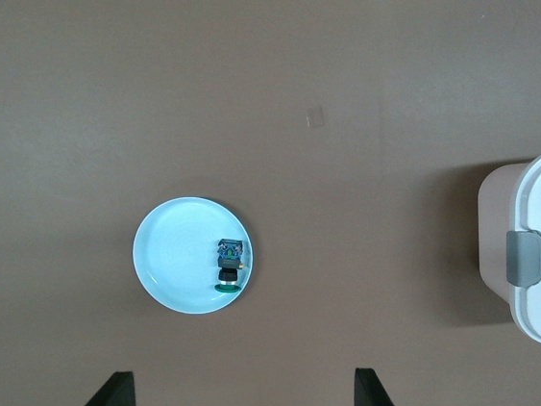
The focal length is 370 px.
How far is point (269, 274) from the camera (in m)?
0.590
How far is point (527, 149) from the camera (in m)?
0.540
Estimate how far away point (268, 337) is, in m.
0.611
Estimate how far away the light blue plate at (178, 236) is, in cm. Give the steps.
Real span ≈ 18.5 cm
Opposite edges: (133, 255), (252, 255)
Span in pixels = 252 - 133 = 119 px
Depth = focal length * real span / span in pixels = 370 * 18.5 / 119 = 57.5 cm
